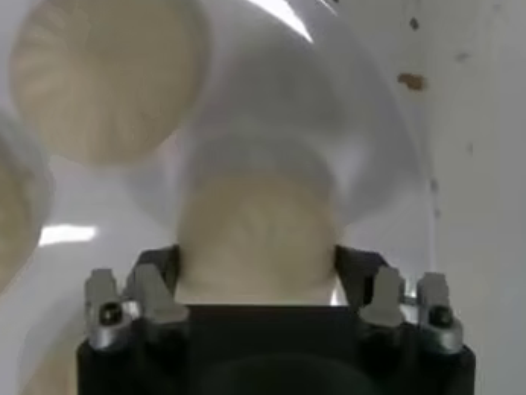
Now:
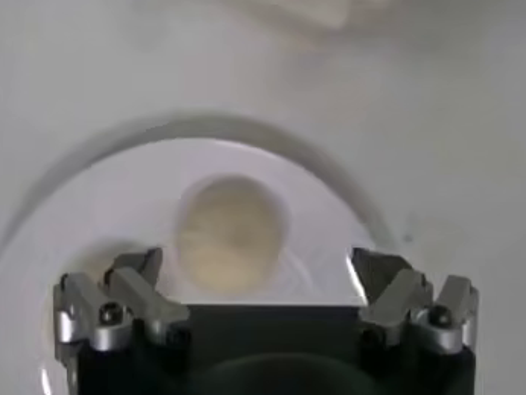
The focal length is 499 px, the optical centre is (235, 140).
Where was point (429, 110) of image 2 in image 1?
out of view
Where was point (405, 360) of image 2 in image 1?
on the gripper
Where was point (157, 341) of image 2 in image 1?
on the gripper
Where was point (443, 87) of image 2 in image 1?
out of view
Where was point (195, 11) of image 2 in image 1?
out of view
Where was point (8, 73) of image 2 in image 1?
out of view
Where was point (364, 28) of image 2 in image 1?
out of view
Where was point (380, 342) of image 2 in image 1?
on the gripper
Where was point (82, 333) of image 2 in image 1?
on the gripper
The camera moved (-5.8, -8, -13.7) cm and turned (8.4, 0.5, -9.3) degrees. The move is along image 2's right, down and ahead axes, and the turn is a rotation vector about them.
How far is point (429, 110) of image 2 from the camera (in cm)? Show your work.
Match in image 1: out of view, so can't triangulate
Depth ≈ 40.7 cm
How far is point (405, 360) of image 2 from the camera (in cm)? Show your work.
Match in image 1: it moves with the camera, so can't triangulate
Depth ≈ 14.3 cm
